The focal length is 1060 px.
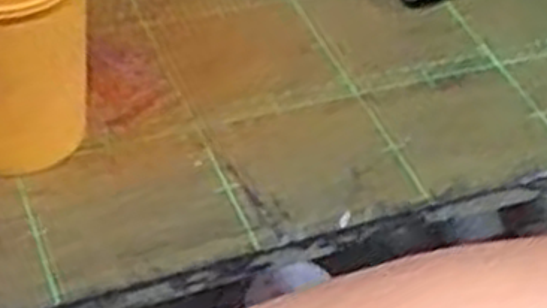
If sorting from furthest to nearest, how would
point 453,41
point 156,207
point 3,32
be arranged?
point 453,41
point 156,207
point 3,32

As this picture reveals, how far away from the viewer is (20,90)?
518 mm

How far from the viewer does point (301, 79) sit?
2.042ft

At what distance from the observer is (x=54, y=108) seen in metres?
0.532

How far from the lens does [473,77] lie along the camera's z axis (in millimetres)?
649

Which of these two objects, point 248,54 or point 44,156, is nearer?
point 44,156

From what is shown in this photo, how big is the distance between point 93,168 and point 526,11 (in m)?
0.334

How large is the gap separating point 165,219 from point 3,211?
8.0cm

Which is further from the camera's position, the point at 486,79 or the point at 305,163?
the point at 486,79

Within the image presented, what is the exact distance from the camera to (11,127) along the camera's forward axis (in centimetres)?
54.0

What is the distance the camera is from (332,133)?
60.0 centimetres

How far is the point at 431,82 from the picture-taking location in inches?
25.37

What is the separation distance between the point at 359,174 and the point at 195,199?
0.094 meters

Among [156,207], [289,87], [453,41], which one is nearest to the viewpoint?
[156,207]

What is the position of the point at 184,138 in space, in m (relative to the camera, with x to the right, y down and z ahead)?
(-0.048, -0.009, 0.581)

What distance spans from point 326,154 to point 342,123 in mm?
26

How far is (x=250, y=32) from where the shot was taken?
2.141ft

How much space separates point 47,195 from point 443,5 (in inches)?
11.89

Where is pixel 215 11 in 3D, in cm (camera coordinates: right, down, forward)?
(-3.6, -9.0, 66.8)

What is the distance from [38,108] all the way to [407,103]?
22.0cm

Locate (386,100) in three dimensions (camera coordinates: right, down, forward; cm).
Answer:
(6.7, -3.2, 62.8)

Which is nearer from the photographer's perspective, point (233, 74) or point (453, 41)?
point (233, 74)

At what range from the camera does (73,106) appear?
0.535 metres
